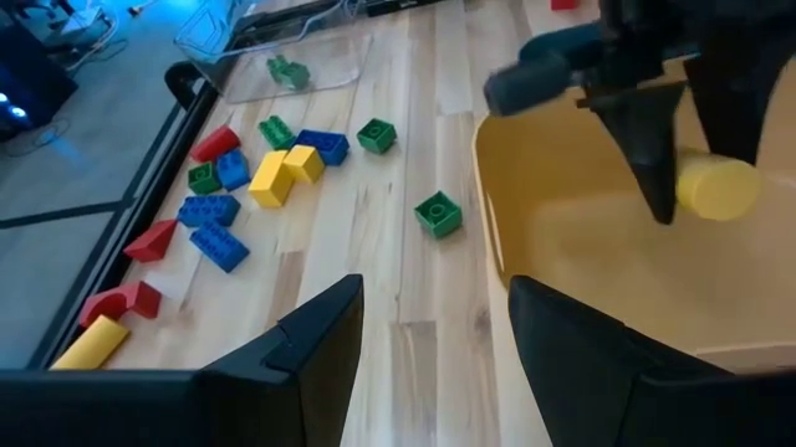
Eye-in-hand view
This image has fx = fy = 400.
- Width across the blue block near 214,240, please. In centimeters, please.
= 3.2
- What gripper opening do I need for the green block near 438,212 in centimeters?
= 3.7
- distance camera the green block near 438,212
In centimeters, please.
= 37.4
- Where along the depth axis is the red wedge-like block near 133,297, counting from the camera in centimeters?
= 38.5
